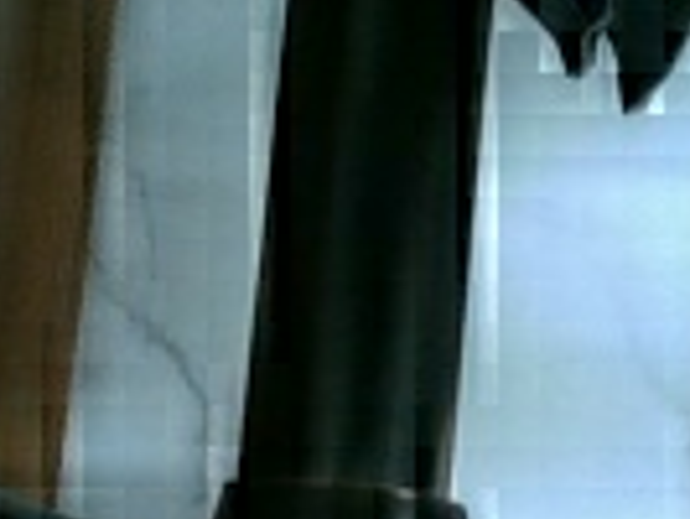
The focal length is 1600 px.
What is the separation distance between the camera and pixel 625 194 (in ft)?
0.792

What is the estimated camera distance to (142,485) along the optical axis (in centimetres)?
23.4

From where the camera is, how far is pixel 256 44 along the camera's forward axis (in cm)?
24.9

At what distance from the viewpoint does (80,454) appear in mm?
235

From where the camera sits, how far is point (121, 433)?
236mm

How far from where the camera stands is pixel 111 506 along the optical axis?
0.233 m

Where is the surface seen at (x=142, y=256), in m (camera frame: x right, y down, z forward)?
(-0.031, 0.000, 0.242)

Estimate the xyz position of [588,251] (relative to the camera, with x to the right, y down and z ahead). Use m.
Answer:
(0.036, -0.001, 0.239)

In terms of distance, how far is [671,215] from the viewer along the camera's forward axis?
24.1cm

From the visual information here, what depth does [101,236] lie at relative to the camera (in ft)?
0.795

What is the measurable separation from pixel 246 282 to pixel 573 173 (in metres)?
0.052

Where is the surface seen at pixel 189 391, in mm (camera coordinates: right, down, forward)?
(-23, 20, 237)

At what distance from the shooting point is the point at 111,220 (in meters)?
0.243
